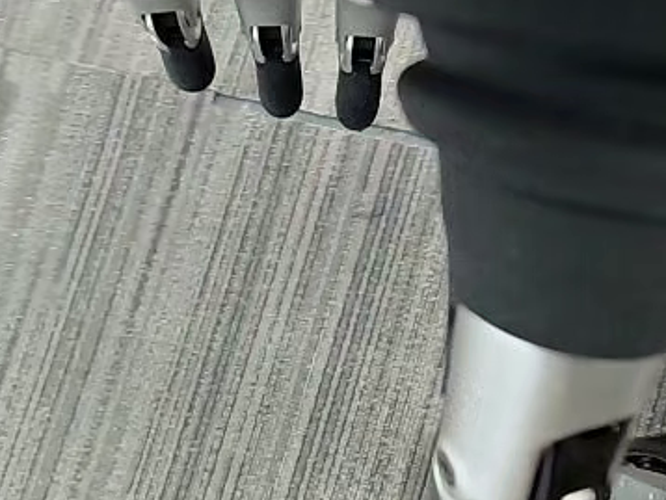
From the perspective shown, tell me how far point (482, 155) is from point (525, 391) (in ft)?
0.12

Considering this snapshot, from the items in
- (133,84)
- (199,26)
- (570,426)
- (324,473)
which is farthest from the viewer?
(133,84)

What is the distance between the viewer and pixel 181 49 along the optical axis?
163 millimetres

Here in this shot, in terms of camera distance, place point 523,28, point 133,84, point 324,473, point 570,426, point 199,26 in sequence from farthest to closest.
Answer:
point 133,84
point 324,473
point 199,26
point 570,426
point 523,28

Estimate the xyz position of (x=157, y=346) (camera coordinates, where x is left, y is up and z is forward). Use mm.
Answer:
(176, -96, 575)

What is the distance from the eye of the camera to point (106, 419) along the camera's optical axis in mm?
577

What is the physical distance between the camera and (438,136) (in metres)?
0.07

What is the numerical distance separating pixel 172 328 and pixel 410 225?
0.26m

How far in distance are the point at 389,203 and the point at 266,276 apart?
13.5cm

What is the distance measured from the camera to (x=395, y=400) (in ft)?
1.63

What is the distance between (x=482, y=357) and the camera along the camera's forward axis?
8.7 cm

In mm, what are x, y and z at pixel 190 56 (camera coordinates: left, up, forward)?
(42, 56, 168)

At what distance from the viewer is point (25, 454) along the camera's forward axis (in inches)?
23.51

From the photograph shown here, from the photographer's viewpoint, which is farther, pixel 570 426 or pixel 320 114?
pixel 320 114

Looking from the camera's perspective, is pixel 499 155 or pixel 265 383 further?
pixel 265 383

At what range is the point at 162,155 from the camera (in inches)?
24.15

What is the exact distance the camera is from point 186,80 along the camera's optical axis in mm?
179

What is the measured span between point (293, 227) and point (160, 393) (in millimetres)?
207

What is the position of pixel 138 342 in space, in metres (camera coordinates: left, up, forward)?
(0.197, -0.093, 0.582)

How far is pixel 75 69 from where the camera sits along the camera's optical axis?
668mm

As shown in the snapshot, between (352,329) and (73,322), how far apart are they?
0.30 meters

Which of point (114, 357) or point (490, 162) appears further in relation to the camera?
point (114, 357)

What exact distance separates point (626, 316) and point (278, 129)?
531 millimetres
